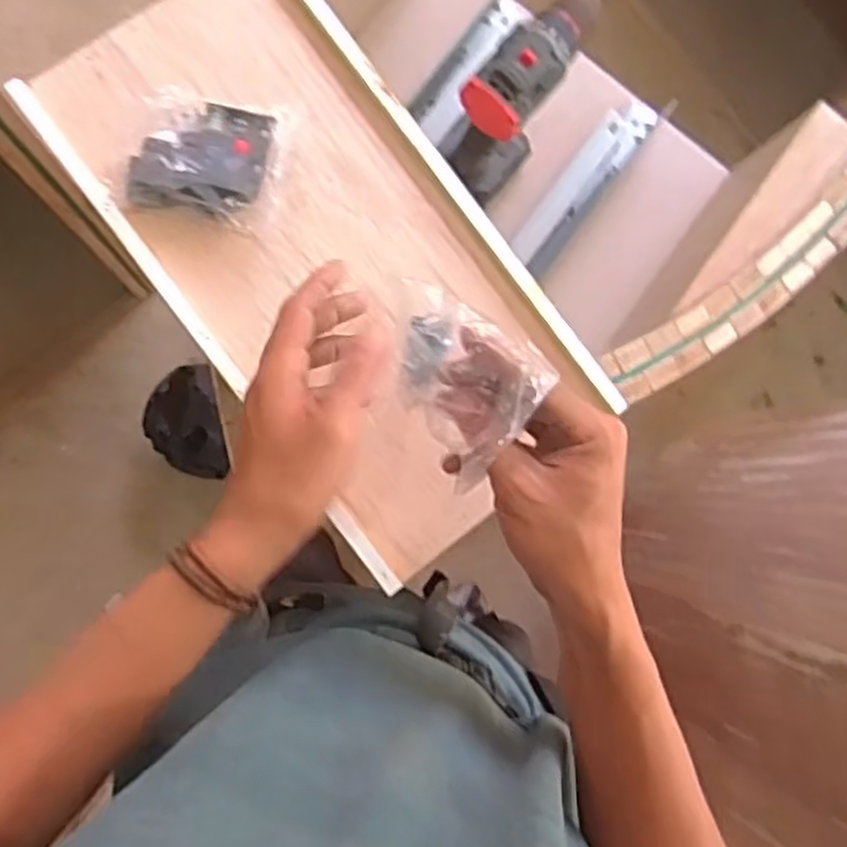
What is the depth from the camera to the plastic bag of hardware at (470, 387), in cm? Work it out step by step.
Edge pixels: (406, 284), (556, 385)
Real span across the line of sight ≈ 9.7 cm
Span in pixels = √((556 − 406)² + (385 − 284)²) = 181 px
Focal length ≈ 780 px
Depth = focal length × real span ÷ span in pixels = 780 × 9.7 ÷ 181 = 41.8 cm
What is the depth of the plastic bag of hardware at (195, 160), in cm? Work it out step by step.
Edge pixels: (137, 144), (280, 172)
Real span across the line of sight ≈ 8.9 cm
Span in pixels = √((280 − 137)² + (172 − 144)²) = 146 px
Depth = focal length × real span ÷ span in pixels = 780 × 8.9 ÷ 146 = 47.5 cm
